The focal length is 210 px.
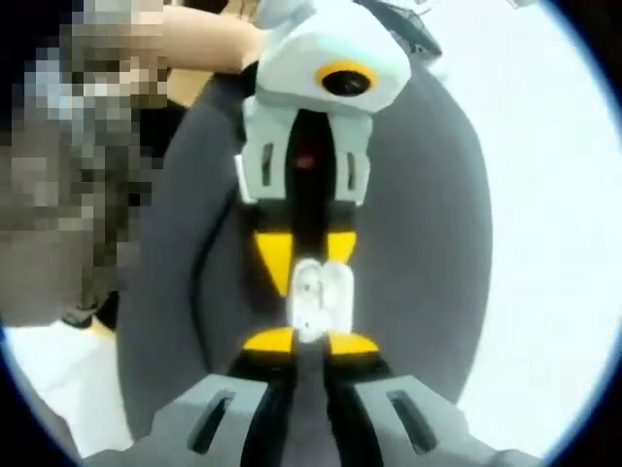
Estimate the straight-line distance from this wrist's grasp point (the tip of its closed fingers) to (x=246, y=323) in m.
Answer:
0.07

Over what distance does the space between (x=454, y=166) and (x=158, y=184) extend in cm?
46.0

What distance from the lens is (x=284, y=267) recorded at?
12.8 cm

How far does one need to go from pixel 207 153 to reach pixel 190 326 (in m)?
0.14

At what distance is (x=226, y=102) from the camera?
0.15 meters

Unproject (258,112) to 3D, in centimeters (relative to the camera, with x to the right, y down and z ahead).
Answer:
(-3.1, -7.0, 10.0)

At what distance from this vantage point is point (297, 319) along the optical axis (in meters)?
0.12

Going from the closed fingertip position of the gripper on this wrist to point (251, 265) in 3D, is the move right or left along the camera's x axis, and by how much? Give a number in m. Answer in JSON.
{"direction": "left", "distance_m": 0.057}

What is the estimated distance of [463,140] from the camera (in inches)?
15.17

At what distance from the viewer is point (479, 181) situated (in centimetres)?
40.6

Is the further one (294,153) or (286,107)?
(294,153)

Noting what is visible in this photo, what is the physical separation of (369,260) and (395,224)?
56 millimetres

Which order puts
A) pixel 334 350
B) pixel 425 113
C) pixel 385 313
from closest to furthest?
pixel 334 350
pixel 385 313
pixel 425 113

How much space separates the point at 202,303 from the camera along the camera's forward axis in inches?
5.16

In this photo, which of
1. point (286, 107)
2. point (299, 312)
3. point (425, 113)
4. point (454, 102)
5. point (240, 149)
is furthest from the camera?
point (454, 102)

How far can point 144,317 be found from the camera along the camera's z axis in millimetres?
108

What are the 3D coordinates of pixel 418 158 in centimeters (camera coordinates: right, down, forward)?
(15.7, -11.4, 26.0)

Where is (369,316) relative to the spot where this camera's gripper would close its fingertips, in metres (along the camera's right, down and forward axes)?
(0.048, 0.028, 0.066)

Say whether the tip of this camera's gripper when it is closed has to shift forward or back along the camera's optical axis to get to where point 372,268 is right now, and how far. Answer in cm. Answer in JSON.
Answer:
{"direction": "forward", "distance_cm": 7.2}

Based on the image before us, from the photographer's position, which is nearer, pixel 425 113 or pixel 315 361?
pixel 315 361

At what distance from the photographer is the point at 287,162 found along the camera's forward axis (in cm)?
11.7

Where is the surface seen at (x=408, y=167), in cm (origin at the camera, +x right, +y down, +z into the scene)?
(13.0, -9.1, 24.5)

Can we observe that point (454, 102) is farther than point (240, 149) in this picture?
Yes

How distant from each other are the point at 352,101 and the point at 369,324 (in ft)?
0.64

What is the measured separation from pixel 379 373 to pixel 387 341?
0.551 ft

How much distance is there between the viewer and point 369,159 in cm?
21.3

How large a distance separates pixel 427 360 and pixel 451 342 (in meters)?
0.09
